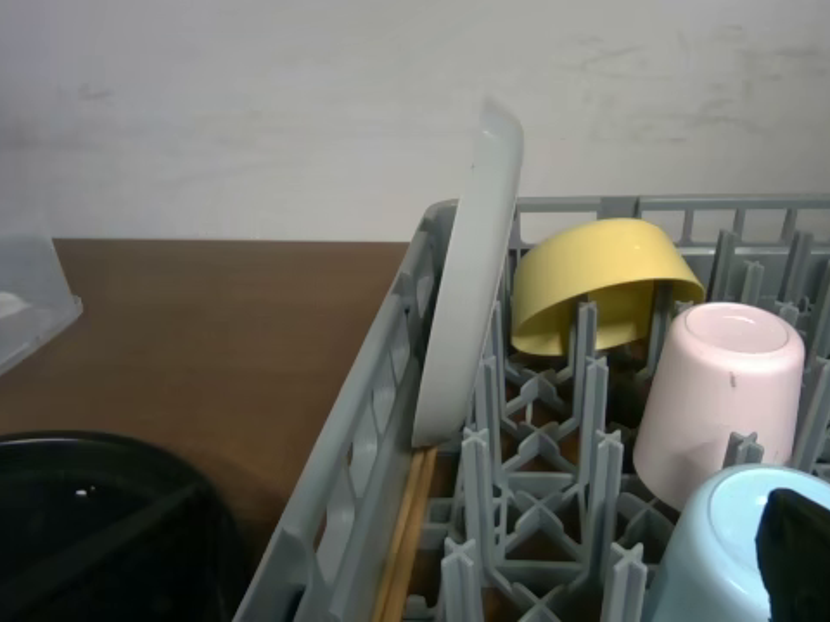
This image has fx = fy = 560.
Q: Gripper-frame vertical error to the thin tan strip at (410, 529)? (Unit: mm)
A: 148 down
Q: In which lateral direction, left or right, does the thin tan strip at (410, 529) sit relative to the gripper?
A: left
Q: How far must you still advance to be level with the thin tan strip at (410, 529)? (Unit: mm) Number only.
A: 140
